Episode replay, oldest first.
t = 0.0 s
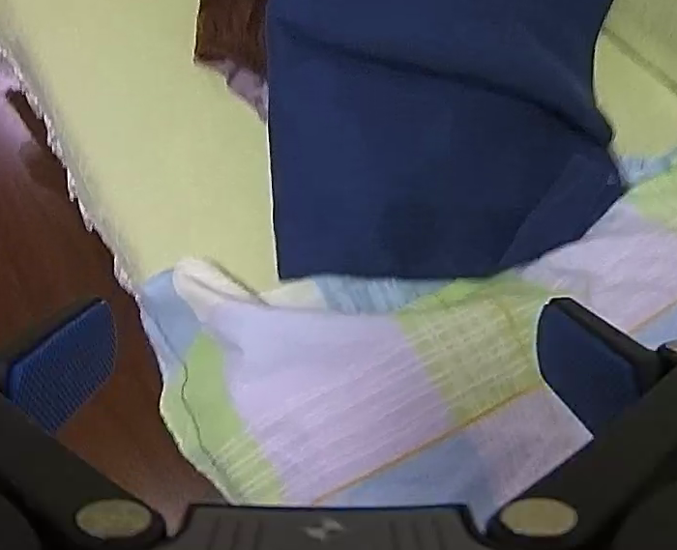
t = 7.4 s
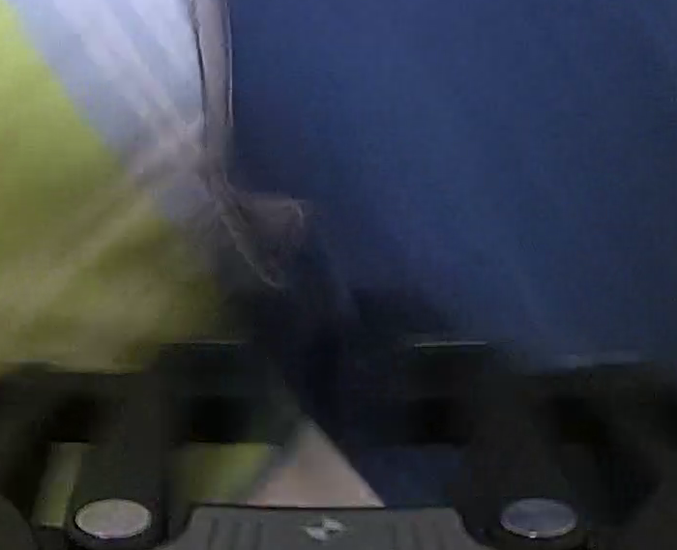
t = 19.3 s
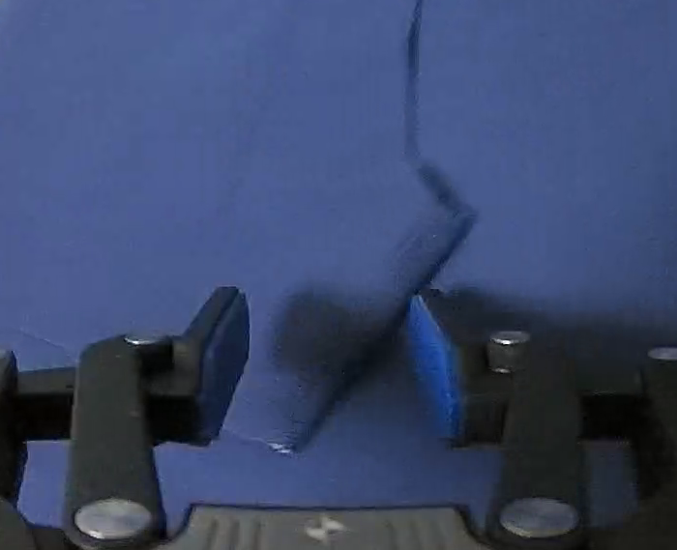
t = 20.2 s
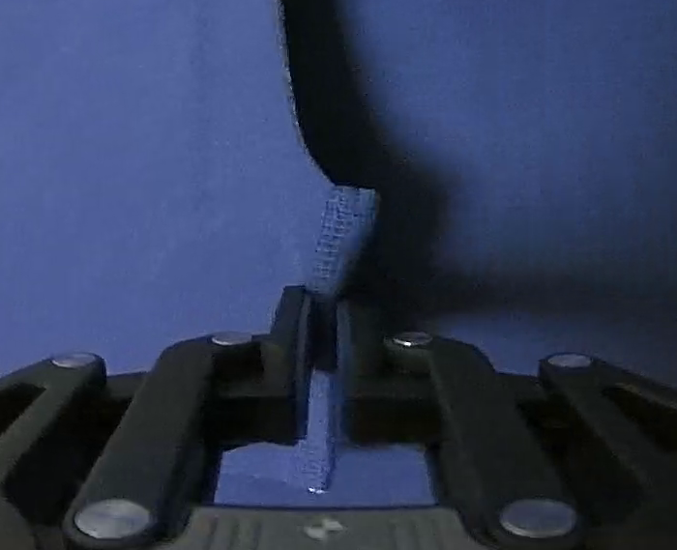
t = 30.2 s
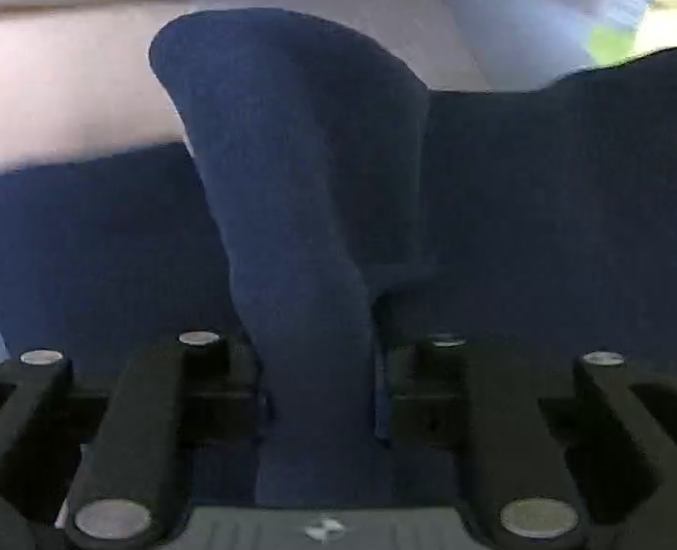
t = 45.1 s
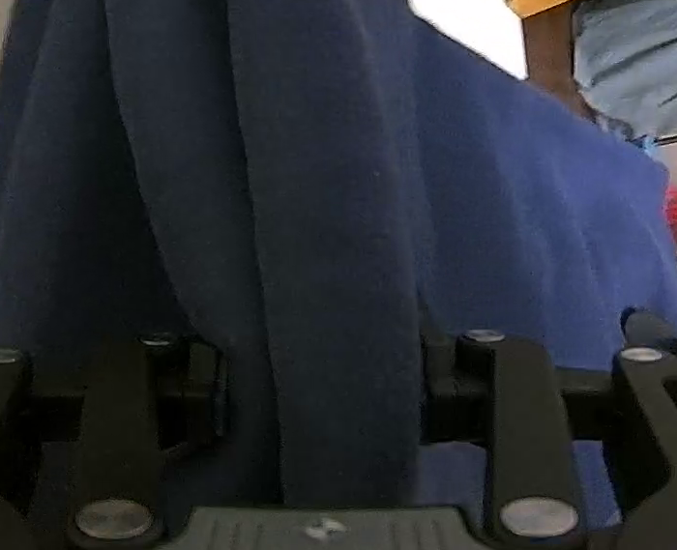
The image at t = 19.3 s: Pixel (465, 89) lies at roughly 7.5 inches from the camera.
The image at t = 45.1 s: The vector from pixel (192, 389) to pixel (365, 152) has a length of 1.7 inches.
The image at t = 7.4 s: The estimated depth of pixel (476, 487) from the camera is 2.8 inches.
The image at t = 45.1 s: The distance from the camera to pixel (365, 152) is 4.3 inches.
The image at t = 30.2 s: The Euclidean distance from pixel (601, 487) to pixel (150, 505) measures 2.1 inches.
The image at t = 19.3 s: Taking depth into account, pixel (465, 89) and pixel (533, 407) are 4.9 inches apart.
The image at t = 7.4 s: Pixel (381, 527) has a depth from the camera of 2.6 inches.
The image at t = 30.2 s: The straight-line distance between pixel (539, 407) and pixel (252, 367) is 1.7 inches.
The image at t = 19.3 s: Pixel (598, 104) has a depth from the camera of 6.8 inches.
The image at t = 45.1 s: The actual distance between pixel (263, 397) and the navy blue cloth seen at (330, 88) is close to 1.9 inches.
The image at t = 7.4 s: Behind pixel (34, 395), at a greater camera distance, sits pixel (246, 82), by 3.3 inches.
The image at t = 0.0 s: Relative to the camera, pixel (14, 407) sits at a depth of 3.3 inches.
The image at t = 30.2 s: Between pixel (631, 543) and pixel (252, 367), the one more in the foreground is pixel (631, 543).
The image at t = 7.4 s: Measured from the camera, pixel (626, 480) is 2.9 inches away.
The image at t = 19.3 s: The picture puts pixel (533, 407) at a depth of 3.4 inches.
